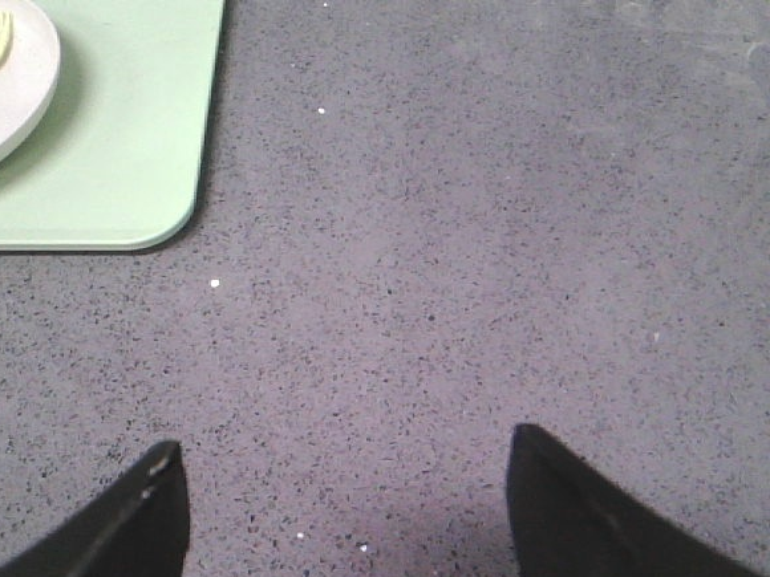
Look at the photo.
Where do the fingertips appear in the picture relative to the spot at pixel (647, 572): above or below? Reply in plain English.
In the picture, the fingertips are above the spot at pixel (647, 572).
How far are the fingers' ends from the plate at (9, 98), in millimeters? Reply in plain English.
The distance from the fingertips to the plate at (9, 98) is 412 millimetres.
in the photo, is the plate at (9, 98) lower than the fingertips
No.
